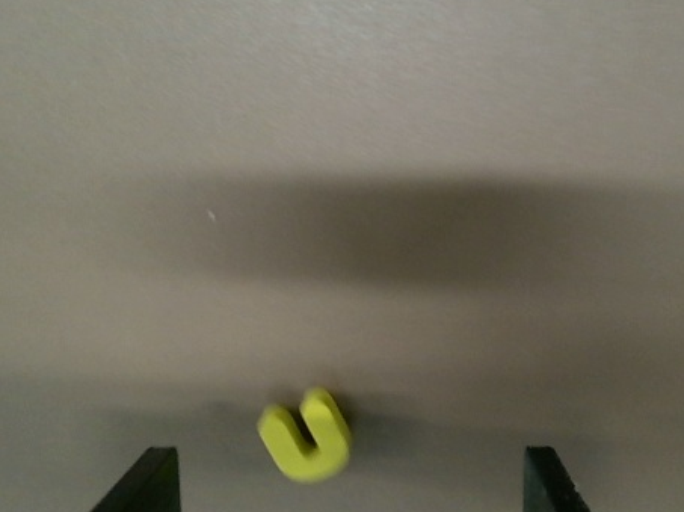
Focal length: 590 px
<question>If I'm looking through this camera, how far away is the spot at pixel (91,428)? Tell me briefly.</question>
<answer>The spot at pixel (91,428) sits 192 mm from the camera.</answer>
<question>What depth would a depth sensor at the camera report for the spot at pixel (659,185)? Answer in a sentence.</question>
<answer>The estimated depth of the spot at pixel (659,185) from the camera is 157 mm.</answer>
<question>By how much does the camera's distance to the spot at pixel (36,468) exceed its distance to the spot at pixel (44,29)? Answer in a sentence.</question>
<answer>The spot at pixel (36,468) sits deeper in the scene than the spot at pixel (44,29), by 35 mm.</answer>
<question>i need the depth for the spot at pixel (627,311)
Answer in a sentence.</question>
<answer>Looking through the camera, the spot at pixel (627,311) is about 166 mm away.</answer>
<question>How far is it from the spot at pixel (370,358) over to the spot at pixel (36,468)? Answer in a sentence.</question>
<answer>From the spot at pixel (370,358) to the spot at pixel (36,468) it is 115 mm.</answer>
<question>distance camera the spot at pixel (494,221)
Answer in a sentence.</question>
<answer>Relative to the camera, the spot at pixel (494,221) sits at a depth of 164 mm.</answer>
